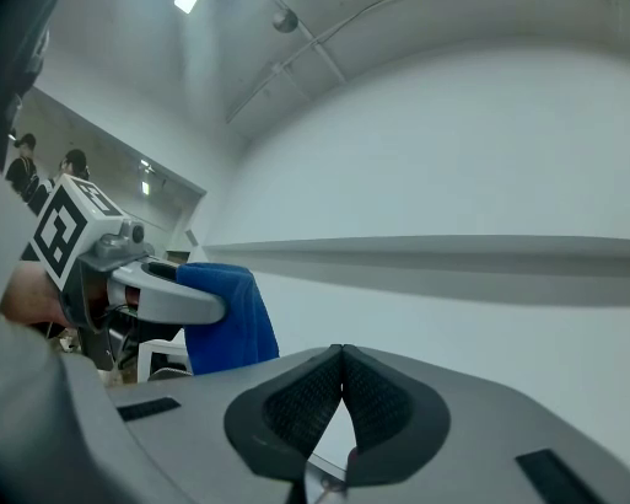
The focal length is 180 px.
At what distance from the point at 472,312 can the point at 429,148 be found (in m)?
0.596

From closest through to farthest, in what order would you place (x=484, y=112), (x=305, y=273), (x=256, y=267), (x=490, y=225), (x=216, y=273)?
(x=216, y=273), (x=490, y=225), (x=484, y=112), (x=305, y=273), (x=256, y=267)

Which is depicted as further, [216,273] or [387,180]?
[387,180]

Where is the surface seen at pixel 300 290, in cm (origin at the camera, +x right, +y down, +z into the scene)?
(-7.6, 19.6, 93.2)

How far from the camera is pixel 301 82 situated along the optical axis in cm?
147.8

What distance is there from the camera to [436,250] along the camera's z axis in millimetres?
538

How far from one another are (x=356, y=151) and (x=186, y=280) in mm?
885

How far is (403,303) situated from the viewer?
23.06 inches

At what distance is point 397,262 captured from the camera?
653 millimetres

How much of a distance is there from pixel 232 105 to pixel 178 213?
296.9 centimetres

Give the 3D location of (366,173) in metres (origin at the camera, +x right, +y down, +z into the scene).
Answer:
(0.208, -0.326, 0.714)

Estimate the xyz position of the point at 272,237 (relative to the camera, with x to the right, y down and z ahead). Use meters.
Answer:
(-0.231, -0.075, 0.990)

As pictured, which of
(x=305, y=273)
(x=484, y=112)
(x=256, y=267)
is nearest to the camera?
(x=484, y=112)

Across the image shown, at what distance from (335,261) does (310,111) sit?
1490 mm

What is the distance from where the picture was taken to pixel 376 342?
1.958 ft

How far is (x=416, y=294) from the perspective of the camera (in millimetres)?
565

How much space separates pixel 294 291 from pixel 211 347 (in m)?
0.804

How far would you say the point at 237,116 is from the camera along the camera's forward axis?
2052 mm

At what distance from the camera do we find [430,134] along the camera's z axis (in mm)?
572

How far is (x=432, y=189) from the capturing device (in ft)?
1.630

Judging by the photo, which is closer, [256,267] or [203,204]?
[256,267]

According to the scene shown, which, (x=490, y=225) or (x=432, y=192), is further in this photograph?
(x=432, y=192)
